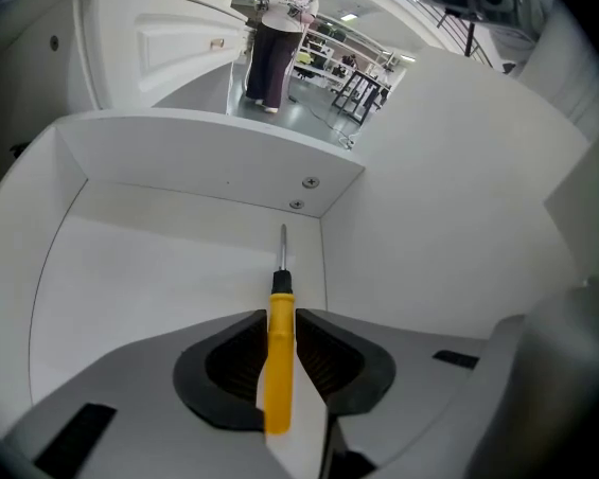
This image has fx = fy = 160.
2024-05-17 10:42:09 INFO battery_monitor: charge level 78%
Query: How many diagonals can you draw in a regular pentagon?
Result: A regular pentagon has five diagonals.
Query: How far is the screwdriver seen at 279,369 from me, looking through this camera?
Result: Around 95mm.
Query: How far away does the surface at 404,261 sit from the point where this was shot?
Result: Around 85mm.
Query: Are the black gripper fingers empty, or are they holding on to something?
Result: They are holding on to something, gripping it by its handle.
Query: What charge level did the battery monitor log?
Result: 78%
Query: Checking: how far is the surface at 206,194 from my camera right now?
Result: Around 130mm.
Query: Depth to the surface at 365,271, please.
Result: Around 110mm.
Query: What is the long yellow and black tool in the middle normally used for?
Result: It is normally used for tightening or loosening screws.
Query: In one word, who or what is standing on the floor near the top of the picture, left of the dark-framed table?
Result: Person
